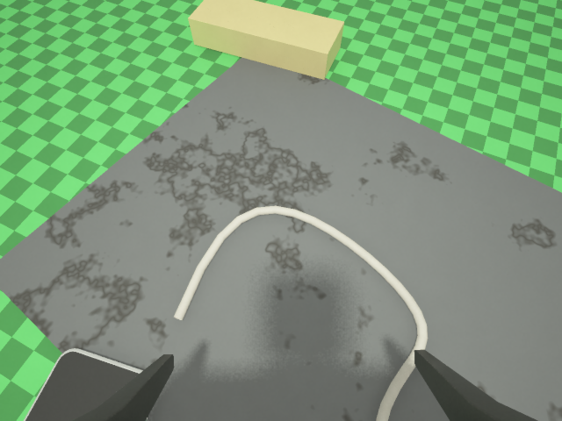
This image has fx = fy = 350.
How much deeper does the spot at column 236, row 110 sit in the image than the spot at column 268, row 300?
Depth difference is 8.8 cm.
How much deeper does the spot at column 414, row 49 sit in the image than the spot at column 530, row 391?
Depth difference is 16.2 cm.
How much deeper does the block near column 268, row 34 sit in the image than the spot at column 413, row 357?
Depth difference is 12.0 cm.
camera to the spot at column 158, row 141 distance pls
Around 31.4 cm.
What's the depth to the spot at column 558, row 335?
23.2 cm or so.
